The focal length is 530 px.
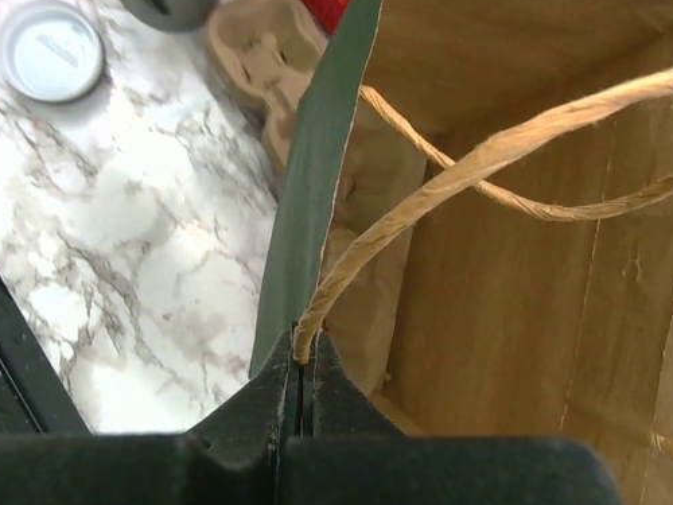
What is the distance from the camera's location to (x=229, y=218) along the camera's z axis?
53.3cm

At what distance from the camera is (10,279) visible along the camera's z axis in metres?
0.467

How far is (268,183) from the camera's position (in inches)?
21.70

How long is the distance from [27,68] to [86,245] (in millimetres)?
176

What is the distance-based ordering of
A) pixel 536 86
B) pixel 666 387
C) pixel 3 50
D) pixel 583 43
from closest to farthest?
pixel 666 387, pixel 583 43, pixel 536 86, pixel 3 50

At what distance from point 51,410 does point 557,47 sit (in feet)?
1.567

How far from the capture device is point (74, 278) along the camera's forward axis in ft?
1.583

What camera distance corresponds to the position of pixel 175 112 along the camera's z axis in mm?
537

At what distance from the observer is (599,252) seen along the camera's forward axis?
242 millimetres

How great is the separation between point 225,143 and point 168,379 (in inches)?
9.51

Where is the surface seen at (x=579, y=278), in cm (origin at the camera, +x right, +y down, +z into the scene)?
(11.5, 1.2, 25.1)

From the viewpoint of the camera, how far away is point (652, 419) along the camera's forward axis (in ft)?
0.660

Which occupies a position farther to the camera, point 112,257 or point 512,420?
point 112,257

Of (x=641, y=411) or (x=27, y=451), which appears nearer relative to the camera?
(x=27, y=451)

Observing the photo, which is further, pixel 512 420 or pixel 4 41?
pixel 4 41

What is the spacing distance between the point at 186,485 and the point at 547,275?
0.263m

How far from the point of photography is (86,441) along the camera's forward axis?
0.112 feet

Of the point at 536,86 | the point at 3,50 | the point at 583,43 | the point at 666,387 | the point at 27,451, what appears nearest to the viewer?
the point at 27,451

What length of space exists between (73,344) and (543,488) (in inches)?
20.15

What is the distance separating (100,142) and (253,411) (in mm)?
494

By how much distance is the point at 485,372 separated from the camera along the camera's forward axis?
306mm

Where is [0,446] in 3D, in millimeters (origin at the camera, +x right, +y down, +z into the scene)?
(-22, 13, 34)

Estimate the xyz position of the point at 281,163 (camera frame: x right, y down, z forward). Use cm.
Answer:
(-5.1, -8.2, 49.5)
